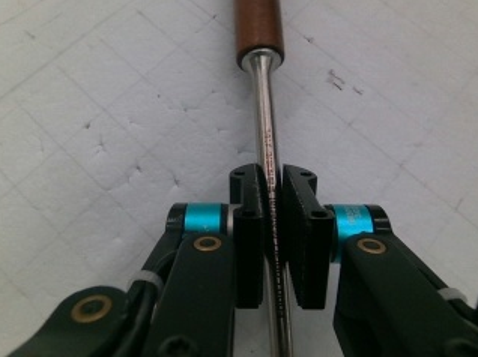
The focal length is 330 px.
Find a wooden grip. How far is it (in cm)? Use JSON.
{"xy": [256, 30], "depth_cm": 9.5}
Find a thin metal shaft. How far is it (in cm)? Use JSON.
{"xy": [262, 60], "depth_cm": 9.6}
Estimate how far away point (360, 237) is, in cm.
7.1
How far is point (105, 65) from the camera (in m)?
0.125
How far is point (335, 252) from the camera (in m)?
0.076
